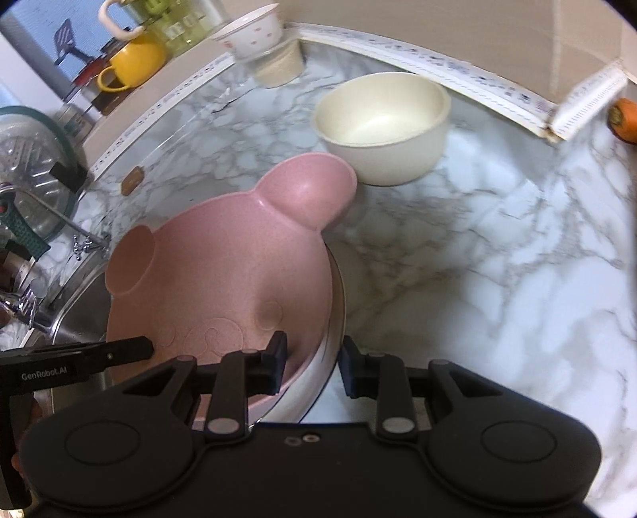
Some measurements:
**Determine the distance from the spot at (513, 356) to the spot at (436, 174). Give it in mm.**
156 millimetres

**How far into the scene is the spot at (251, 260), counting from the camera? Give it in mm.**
186 millimetres

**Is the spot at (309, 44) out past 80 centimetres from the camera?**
No

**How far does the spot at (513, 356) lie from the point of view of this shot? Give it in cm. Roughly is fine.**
15 centimetres

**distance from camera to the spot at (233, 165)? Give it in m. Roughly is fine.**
0.34 metres

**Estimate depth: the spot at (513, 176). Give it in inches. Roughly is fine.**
8 inches

